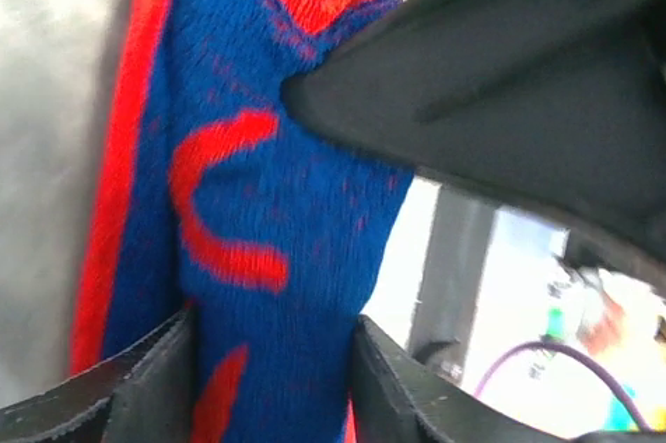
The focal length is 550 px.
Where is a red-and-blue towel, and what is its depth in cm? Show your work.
Position in the image: (232, 214)
Endpoints: (97, 197), (384, 246)
Size in the image = sqrt((384 - 97)^2 + (246 - 197)^2) = 291 px
True size: about 6.7 cm
Distance from the camera = focal length * true size / size in the image = 550 * 6.7 / 291 = 12.7 cm
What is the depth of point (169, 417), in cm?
11.6
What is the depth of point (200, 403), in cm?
13.6
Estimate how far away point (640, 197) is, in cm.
10.2
